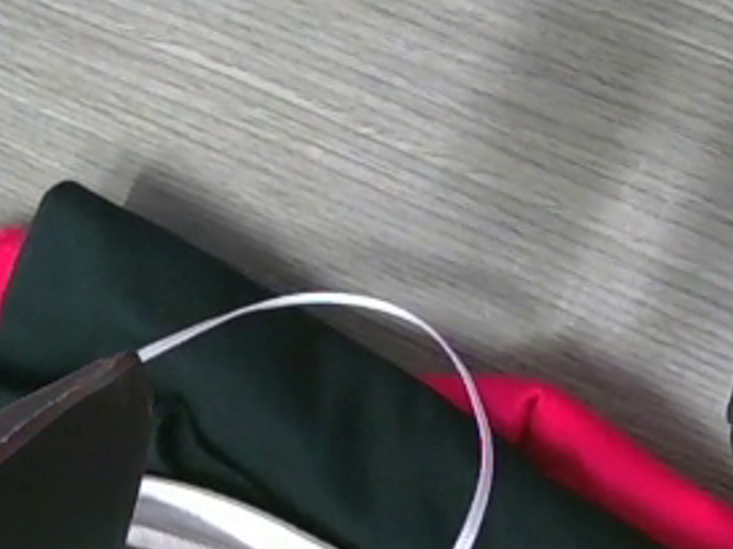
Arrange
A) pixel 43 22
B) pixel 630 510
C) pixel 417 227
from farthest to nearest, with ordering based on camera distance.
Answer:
1. pixel 43 22
2. pixel 417 227
3. pixel 630 510

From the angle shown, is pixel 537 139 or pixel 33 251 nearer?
pixel 537 139

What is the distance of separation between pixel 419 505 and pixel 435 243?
62mm

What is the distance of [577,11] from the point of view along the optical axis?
8.79 inches

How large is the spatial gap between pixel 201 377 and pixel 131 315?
0.90 inches

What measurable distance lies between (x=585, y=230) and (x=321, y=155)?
6.7cm

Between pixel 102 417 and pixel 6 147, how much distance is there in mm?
176

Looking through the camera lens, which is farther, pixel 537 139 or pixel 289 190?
pixel 289 190

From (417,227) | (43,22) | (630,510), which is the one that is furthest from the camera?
(43,22)

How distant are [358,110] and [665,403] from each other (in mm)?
99

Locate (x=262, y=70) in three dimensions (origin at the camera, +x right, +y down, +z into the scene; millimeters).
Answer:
(-25, -49, 256)

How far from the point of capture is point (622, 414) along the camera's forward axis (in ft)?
0.79

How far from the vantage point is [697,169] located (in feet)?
0.73

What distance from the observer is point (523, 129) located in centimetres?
23.4

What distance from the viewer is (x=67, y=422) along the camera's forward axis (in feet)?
0.41

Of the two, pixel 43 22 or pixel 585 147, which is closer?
pixel 585 147

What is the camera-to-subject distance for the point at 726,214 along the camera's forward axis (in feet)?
0.73

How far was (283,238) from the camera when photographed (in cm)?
26.5

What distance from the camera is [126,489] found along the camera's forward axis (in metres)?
0.14

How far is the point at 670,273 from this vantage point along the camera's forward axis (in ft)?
0.75

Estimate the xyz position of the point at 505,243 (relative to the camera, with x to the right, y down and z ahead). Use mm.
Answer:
(33, -7, 243)

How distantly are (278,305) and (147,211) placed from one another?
56mm

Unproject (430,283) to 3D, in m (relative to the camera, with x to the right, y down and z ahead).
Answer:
(0.016, 0.002, 0.253)
